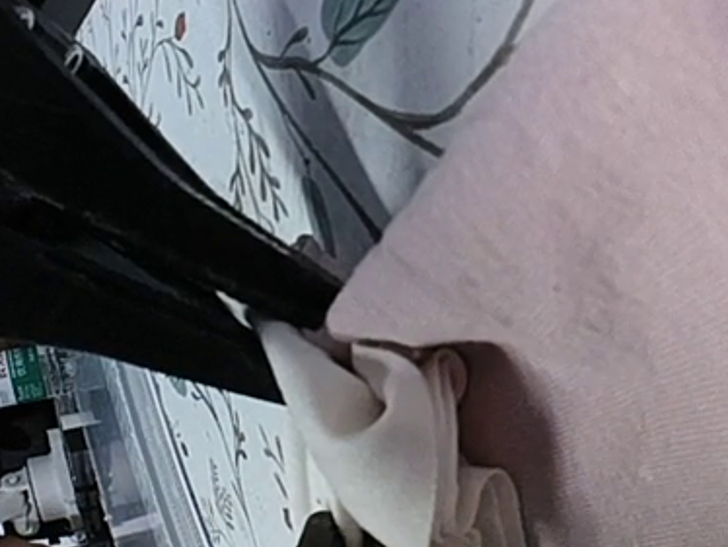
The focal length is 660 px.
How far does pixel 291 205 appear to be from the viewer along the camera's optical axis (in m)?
0.124

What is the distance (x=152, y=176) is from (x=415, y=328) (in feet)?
0.111

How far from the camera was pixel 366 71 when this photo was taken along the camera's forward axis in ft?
0.308

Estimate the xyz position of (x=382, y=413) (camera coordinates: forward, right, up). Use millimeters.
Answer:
(68, 2, -14)

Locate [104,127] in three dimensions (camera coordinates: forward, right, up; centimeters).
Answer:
(6.8, -2.9, 1.6)

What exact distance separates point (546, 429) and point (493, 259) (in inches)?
0.71

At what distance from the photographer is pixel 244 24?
13.0 cm

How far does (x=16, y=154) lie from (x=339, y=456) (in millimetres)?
48

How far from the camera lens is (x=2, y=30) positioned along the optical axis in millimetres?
61

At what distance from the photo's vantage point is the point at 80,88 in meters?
0.066

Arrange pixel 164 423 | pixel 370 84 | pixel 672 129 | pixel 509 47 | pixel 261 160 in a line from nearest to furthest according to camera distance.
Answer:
pixel 672 129, pixel 509 47, pixel 370 84, pixel 261 160, pixel 164 423

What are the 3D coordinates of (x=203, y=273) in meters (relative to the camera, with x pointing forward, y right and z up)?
(0.077, -0.019, 0.000)

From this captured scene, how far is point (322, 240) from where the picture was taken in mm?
115

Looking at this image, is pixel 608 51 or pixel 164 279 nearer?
pixel 608 51

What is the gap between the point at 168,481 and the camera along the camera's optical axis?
0.288 metres

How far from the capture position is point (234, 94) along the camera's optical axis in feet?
0.461

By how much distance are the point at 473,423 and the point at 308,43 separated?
70 millimetres

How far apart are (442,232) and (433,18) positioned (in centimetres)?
2.9

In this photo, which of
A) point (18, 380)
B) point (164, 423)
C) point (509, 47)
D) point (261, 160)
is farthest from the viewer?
point (18, 380)

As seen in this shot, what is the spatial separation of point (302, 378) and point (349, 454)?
0.038 ft

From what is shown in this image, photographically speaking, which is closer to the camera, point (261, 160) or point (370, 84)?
point (370, 84)

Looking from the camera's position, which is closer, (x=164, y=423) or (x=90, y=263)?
(x=90, y=263)

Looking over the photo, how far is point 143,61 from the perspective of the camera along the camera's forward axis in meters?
0.211
